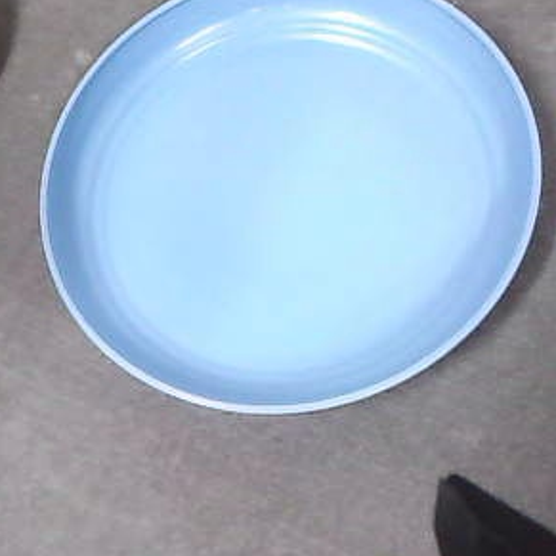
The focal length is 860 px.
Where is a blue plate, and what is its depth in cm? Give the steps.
Location: (289, 182)
Endpoints: (42, 189), (537, 189)
Span in pixels = 537 - 42 = 495 px
Actual span ≈ 19.8 cm
Distance from the camera = focal length × actual span / span in pixels = 860 × 19.8 / 495 = 34.4 cm
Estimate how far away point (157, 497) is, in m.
0.34
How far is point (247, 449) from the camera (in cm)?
33.9
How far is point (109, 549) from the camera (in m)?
0.34
